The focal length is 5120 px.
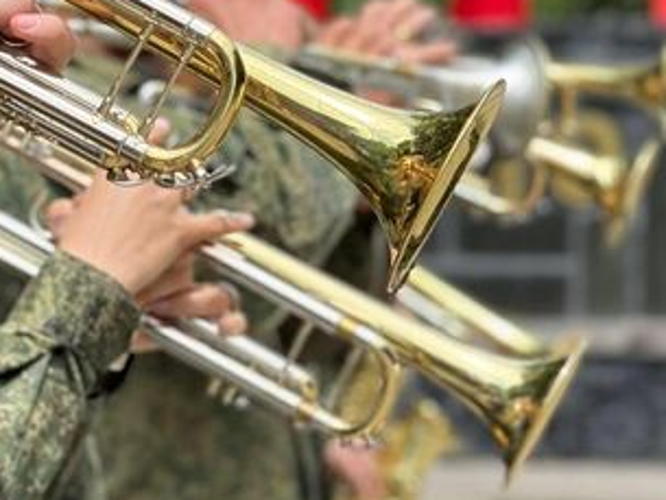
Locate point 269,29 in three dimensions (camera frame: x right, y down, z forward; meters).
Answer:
(-0.09, -0.32, 7.54)

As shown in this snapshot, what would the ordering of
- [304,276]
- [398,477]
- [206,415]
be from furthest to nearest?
[398,477] → [206,415] → [304,276]

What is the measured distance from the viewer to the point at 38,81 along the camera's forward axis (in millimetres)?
3772

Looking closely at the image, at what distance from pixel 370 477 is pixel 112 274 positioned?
551cm

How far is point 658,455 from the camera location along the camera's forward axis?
22115 mm

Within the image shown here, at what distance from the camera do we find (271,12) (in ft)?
24.8

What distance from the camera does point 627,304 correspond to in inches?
863

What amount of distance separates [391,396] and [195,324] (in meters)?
0.67

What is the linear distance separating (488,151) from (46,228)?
2759 mm

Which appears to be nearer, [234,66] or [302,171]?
[234,66]

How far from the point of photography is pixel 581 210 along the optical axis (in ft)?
72.3

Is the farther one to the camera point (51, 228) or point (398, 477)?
point (398, 477)

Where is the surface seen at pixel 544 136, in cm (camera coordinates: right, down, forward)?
(40, -21, 956)

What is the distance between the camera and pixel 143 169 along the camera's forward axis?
3875mm

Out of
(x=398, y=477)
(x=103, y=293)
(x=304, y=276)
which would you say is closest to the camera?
(x=103, y=293)

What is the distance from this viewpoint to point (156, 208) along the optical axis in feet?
17.4

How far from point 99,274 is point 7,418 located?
12.9 inches

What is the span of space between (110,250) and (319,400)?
1.36 metres

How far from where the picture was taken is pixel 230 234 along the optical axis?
18.7 ft

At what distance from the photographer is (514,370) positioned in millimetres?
6952

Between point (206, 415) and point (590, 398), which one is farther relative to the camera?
point (590, 398)

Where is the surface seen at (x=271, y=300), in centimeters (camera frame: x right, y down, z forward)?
(-8, 6, 639)

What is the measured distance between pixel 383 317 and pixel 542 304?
50.7 feet
